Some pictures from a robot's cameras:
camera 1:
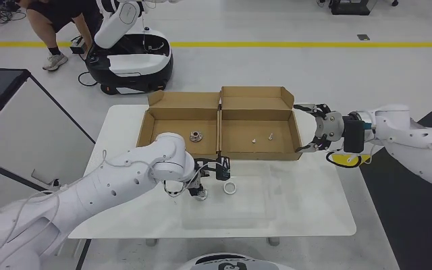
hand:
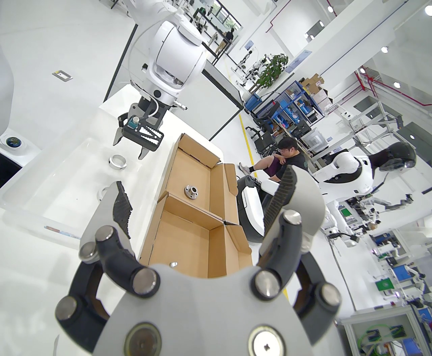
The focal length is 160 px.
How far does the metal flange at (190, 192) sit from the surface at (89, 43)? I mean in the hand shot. ~2.70 metres.
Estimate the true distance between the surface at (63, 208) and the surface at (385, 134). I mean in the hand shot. ~6.28 metres.
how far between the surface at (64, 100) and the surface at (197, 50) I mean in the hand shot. ~1.56 metres.
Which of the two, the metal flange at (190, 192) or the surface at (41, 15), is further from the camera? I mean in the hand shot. The surface at (41, 15).
